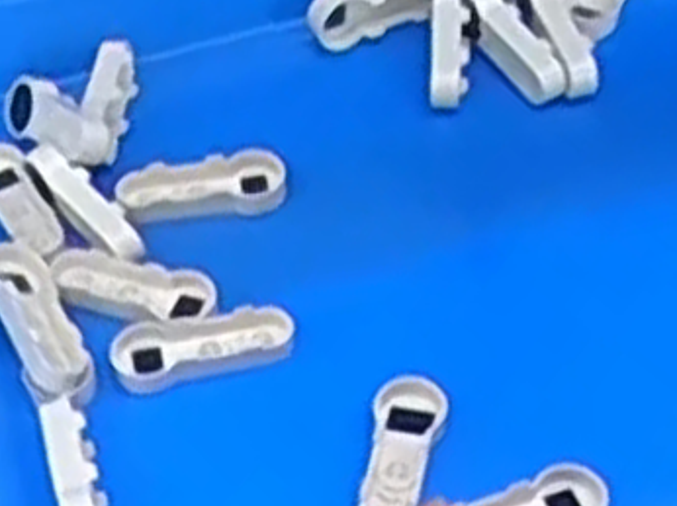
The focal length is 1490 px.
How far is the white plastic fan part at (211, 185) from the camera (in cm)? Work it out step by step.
Edge pixels: (116, 201), (287, 174)
Actual size ≈ 5.2 cm
Size in the image = sqrt((287 - 116)^2 + (201 - 174)^2) = 173 px
Depth = focal length * actual size / size in the image = 1490 * 5.2 / 173 = 44.8 cm
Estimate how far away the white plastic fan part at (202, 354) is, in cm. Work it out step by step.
Edge pixels: (111, 366), (292, 319)
Actual size ≈ 5.2 cm
Size in the image = sqrt((292 - 111)^2 + (366 - 319)^2) = 187 px
Depth = focal length * actual size / size in the image = 1490 * 5.2 / 187 = 41.4 cm
